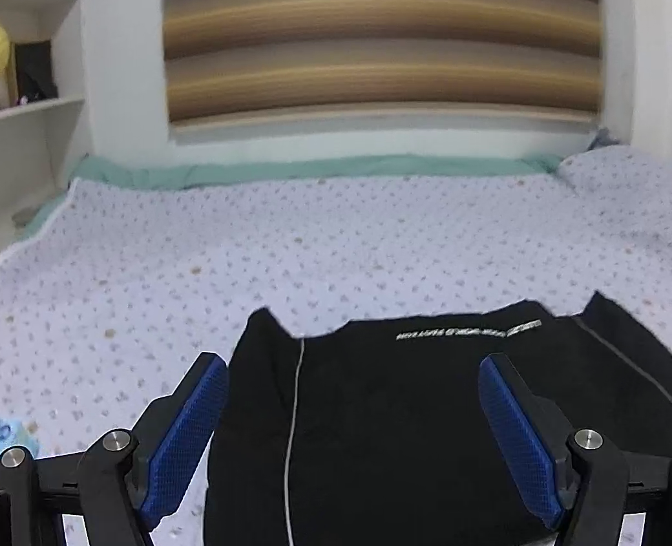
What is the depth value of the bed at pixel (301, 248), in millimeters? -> About 827 millimetres.
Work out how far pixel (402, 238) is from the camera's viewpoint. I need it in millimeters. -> 859 millimetres.
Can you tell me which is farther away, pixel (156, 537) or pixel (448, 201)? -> It's pixel (448, 201).
